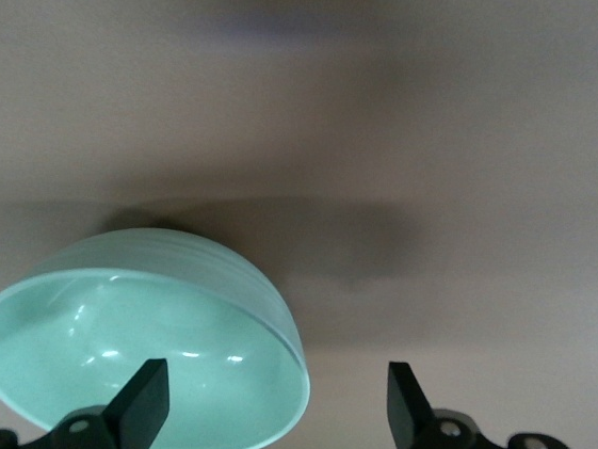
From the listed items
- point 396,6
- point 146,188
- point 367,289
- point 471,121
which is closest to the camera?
point 396,6

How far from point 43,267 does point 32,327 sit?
0.200 ft

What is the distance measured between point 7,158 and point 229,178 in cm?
9.2

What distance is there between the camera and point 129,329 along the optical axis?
8.52 inches

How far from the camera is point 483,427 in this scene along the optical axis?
0.289 meters

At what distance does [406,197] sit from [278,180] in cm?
5.6

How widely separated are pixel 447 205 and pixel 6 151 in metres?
0.188

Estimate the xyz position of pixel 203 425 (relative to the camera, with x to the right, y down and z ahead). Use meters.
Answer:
(-0.051, 0.107, 0.220)

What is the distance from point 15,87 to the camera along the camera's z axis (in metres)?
0.156

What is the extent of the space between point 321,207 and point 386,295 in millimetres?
65

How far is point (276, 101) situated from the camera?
156 mm

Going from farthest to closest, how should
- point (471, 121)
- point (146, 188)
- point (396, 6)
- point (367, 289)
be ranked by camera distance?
point (367, 289) → point (146, 188) → point (471, 121) → point (396, 6)

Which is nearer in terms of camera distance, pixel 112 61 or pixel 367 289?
pixel 112 61

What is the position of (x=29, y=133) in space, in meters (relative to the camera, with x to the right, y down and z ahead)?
(-0.108, -0.036, 0.166)

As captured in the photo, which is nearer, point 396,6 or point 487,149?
point 396,6

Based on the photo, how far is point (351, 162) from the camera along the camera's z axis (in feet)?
0.559

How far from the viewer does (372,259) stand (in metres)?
0.201

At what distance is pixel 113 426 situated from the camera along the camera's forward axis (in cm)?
11.6

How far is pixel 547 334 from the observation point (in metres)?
0.230

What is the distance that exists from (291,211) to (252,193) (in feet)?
0.064

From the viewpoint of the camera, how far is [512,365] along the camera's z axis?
24.7 cm

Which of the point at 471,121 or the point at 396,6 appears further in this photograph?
the point at 471,121

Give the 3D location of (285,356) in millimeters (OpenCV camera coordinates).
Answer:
(-6, 63, 196)
